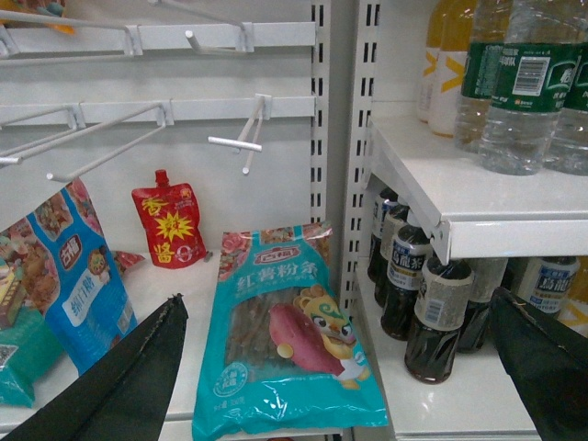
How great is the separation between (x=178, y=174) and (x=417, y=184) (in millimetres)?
423

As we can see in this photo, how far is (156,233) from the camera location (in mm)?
619

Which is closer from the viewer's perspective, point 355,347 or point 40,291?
point 40,291

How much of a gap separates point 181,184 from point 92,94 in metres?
0.181

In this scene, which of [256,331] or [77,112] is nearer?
[256,331]

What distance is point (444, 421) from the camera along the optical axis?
45.0 cm

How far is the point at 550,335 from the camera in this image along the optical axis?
0.260 feet

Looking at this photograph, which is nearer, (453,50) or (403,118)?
(453,50)

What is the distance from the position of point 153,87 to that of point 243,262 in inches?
11.95

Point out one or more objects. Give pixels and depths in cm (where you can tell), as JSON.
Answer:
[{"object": "pegboard hooks", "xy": [241, 141]}, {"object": "teal snack bag", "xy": [280, 335], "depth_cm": 44.3}]

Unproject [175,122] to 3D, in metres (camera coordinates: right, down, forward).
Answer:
(-0.198, -0.167, 0.582)

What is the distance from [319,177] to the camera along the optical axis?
0.660 m

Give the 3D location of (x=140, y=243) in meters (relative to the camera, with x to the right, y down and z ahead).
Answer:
(-0.297, 0.029, 0.680)

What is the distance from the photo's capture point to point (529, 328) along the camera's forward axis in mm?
84

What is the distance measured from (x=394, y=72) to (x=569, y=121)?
0.914 ft

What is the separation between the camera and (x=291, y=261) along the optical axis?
22.82 inches

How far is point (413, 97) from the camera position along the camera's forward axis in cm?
58.1

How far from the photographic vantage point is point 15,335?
42.9 cm
